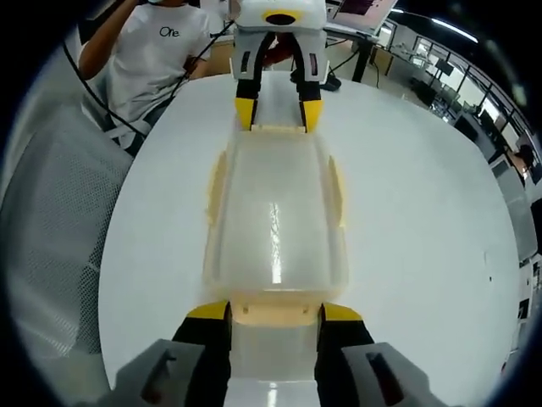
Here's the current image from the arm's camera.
Along the viewing direction, how far away is the point at (269, 209)? A rough figure will do.
6 inches.
Has the point at (269, 266) got more than 2 inches of space between it and the camera?
Yep.
Please report the distance between the lens and the point at (186, 189). A rough figure will do.
6 inches.
Check if the point at (323, 349) is closer to camera than the point at (147, 230).
Yep.
The point at (406, 291) — depth? A rough figure will do.
5 inches.
